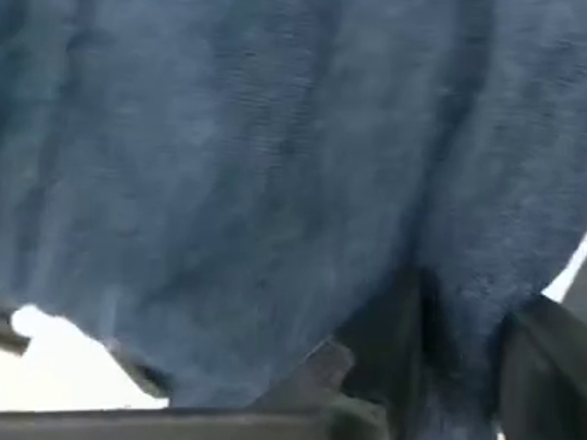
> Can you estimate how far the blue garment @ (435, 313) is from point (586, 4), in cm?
6.1 centimeters.
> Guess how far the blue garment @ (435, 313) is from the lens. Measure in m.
0.095 meters.
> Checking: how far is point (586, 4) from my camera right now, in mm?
89 millimeters.
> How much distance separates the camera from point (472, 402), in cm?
9.0 centimeters.
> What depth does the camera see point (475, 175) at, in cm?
9.5 centimeters.
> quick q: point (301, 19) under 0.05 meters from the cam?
No.
